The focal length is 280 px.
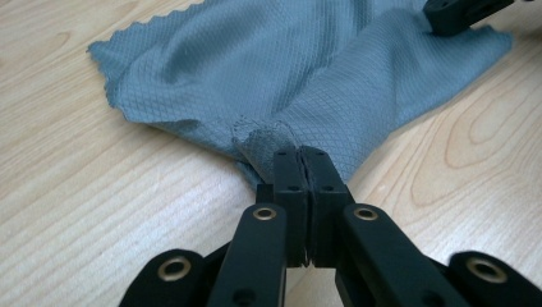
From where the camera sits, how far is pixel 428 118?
0.151 meters

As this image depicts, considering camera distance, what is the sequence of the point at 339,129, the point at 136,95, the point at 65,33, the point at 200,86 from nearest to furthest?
the point at 339,129
the point at 136,95
the point at 200,86
the point at 65,33

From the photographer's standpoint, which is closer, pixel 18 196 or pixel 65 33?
pixel 18 196

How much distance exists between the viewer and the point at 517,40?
0.180 m

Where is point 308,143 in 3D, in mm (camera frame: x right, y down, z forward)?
(16, -4, 111)

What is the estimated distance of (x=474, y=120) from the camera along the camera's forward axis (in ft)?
0.493

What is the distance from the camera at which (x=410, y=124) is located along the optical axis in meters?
0.148

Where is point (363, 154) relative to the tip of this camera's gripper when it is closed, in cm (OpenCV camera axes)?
(2.9, -0.6, 0.3)

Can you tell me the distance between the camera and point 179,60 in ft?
0.510

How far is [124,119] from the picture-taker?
153 millimetres

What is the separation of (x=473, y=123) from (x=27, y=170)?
0.234 metres

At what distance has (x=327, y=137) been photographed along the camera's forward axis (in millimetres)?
111

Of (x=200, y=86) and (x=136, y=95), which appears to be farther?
(x=200, y=86)

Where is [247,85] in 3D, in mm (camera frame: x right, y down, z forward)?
(-13, -40, 161)

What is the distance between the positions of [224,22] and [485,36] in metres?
0.160

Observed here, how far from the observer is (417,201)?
0.422 feet

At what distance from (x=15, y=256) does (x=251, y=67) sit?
0.482 ft

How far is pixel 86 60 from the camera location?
17.4cm

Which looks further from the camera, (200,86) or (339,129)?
(200,86)

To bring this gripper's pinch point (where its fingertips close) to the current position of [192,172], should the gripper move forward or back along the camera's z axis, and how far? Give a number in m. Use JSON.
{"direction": "forward", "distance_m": 0.025}

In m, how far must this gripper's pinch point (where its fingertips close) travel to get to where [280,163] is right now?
0.021

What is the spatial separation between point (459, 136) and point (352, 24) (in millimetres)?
99

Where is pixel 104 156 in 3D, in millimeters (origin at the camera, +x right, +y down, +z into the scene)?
(-85, 2, 142)

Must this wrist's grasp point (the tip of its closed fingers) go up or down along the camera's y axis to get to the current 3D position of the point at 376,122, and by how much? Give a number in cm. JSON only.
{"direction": "up", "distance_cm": 2.1}

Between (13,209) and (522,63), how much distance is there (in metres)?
0.292

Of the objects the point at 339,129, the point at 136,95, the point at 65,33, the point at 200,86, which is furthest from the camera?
the point at 65,33

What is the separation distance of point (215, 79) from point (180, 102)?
31 mm
